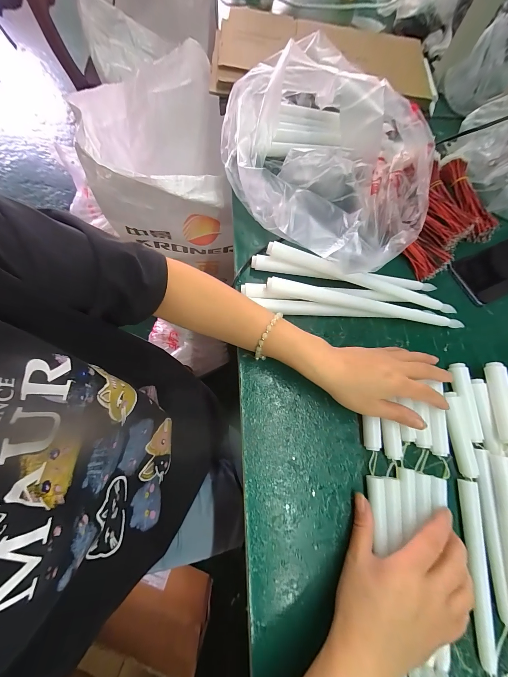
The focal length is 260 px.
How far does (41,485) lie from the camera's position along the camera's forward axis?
19.4 centimetres

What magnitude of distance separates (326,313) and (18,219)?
0.299 m

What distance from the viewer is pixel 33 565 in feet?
0.573

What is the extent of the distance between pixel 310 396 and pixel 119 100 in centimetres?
60.7

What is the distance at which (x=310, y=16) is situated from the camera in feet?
1.656

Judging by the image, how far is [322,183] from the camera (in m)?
0.325

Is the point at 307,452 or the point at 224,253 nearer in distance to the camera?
the point at 307,452

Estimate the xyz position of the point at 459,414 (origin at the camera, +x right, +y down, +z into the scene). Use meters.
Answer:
(0.231, 0.085, 0.288)

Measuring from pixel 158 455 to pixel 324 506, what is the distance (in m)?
0.240

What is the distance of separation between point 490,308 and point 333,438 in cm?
29.0

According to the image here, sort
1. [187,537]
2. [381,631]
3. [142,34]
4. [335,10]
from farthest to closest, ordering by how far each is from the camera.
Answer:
[142,34]
[335,10]
[187,537]
[381,631]

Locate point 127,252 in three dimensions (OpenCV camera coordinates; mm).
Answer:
(-112, -76, 228)

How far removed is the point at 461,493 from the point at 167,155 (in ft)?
2.537

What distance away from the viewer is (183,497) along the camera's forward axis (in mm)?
412

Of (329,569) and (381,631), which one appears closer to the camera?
(381,631)

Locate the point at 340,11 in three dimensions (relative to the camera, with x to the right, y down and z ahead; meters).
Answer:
(0.158, -0.597, 0.468)

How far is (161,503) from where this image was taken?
380 millimetres

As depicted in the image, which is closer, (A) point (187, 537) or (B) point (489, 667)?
(B) point (489, 667)

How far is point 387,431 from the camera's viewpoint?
0.904 feet

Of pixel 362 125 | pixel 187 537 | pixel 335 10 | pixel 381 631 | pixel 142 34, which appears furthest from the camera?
pixel 142 34

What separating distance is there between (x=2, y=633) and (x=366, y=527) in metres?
0.273

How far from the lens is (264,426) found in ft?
0.934

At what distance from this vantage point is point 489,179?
0.375m
